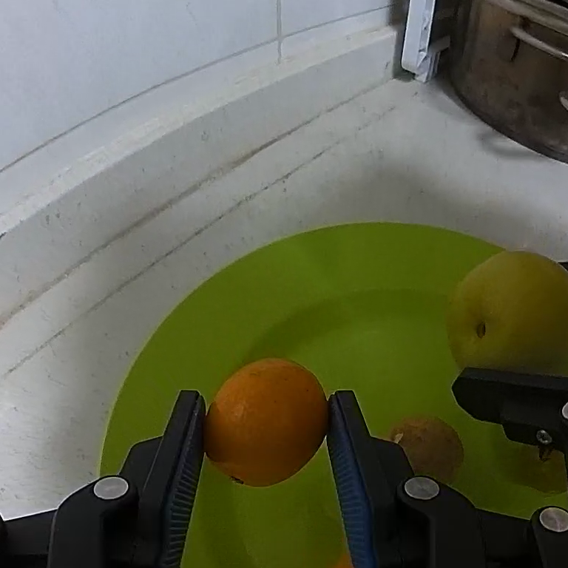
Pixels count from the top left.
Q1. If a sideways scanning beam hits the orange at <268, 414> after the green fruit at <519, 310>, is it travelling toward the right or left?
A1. left

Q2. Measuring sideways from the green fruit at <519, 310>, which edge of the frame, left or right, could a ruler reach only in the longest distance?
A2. left

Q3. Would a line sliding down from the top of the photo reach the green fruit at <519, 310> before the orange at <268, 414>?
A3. yes

